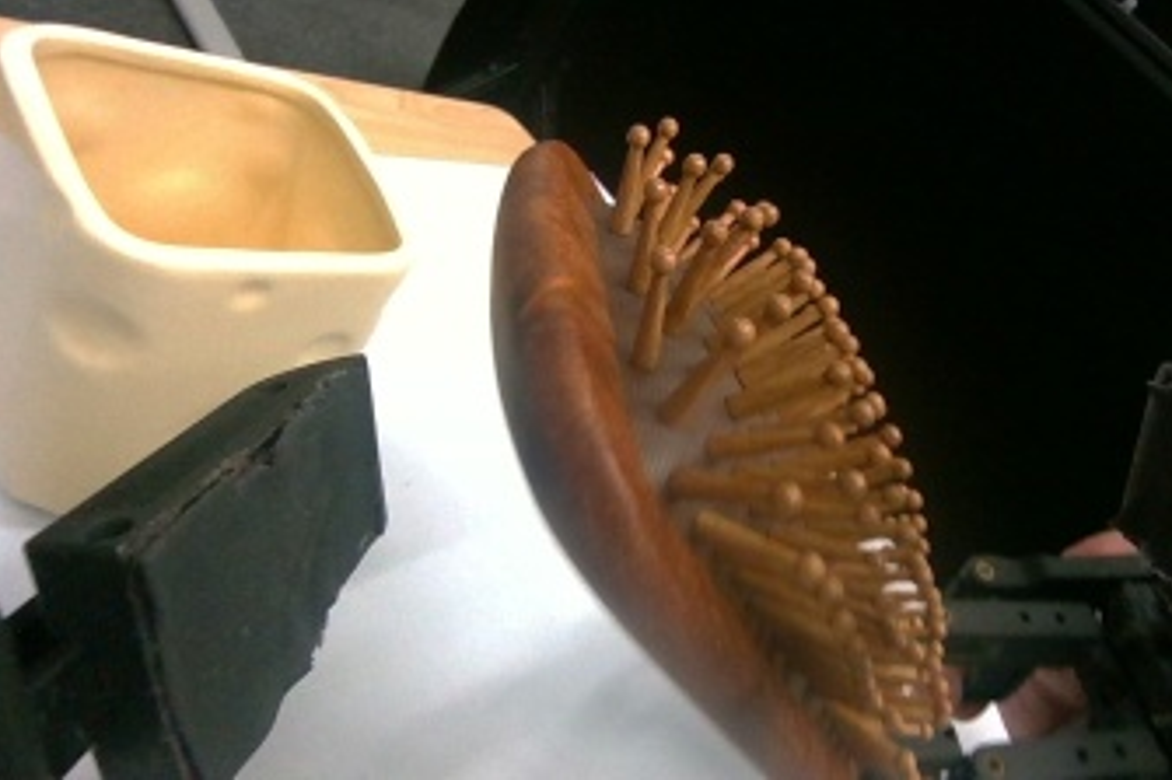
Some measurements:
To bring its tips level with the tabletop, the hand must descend 0.187 m.
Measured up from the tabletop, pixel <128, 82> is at 0.104 m.
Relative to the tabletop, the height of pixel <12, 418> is 0.039 m.
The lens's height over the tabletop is 0.245 m.
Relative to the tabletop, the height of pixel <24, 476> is 0.020 m.
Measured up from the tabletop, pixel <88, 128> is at 0.089 m.
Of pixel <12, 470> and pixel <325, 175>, pixel <325, 175> is higher.
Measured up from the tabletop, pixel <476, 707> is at 0.000 m.
